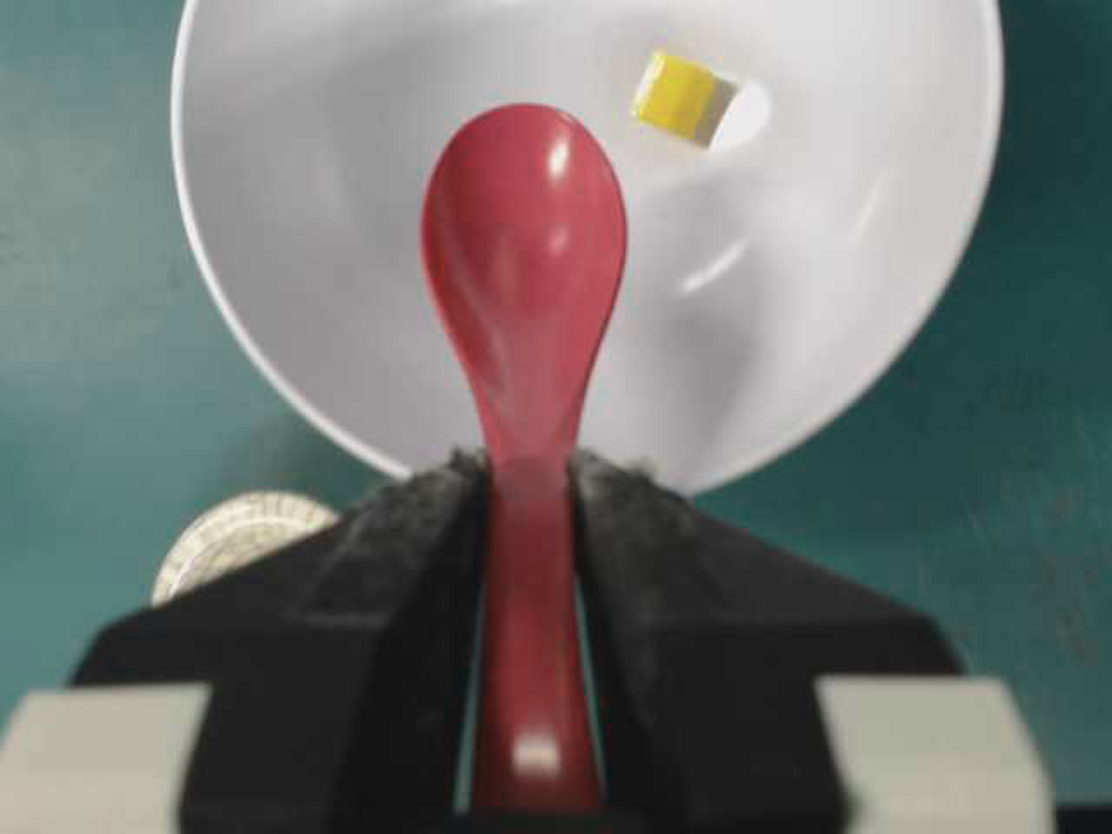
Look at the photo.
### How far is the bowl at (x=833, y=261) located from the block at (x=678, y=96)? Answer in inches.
2.1

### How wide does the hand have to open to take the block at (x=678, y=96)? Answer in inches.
0.6

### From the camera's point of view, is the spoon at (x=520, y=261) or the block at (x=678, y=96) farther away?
block

